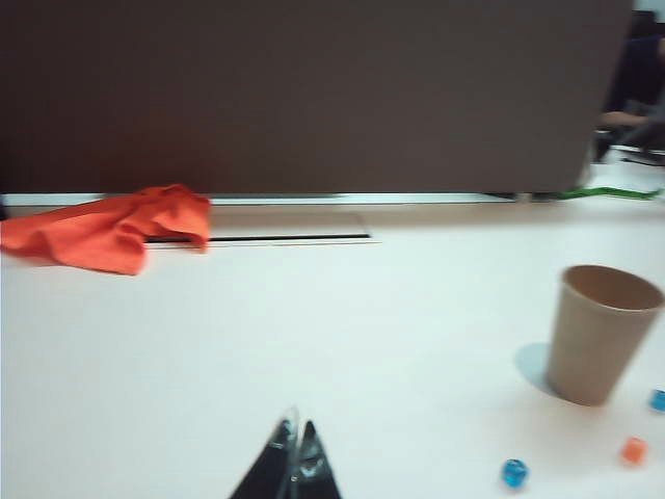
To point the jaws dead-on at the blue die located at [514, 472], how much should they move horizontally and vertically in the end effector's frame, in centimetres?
The alignment correction needed for the blue die located at [514, 472] in the end effector's frame is 11.5 cm to the right and 18.2 cm down.
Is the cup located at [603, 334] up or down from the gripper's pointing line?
In the gripper frame, pointing straight at the cup located at [603, 334] requires the gripper to move down.
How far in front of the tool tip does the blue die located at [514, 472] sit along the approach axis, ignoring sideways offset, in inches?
Approx. 5.0 in.
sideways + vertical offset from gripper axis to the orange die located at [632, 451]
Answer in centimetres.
Move 20.3 cm to the right and 19.3 cm down.
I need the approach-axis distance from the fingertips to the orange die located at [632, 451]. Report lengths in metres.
Roughly 0.150 m.
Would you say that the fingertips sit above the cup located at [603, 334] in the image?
Nope.
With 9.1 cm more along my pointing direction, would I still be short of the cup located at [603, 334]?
yep
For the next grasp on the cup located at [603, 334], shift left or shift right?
Right, as far as I can tell.
